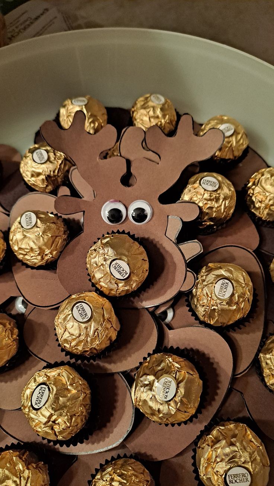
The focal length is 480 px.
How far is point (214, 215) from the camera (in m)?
0.243
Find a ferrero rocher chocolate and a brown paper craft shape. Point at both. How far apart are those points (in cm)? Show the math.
Ferrero rocher chocolate: pixel (57, 402), depth ≈ 20.8 cm
Brown paper craft shape: pixel (141, 190), depth ≈ 23.9 cm
Gap in the image plane ≈ 10.3 cm
Depth gap = 23.9 - 20.8 = 3.1 cm
Total distance = √(gap in the image plane² + depth gap²) = √(10.3² + 3.1²) = 10.8 cm
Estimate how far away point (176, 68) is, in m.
0.302
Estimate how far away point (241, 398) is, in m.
0.228
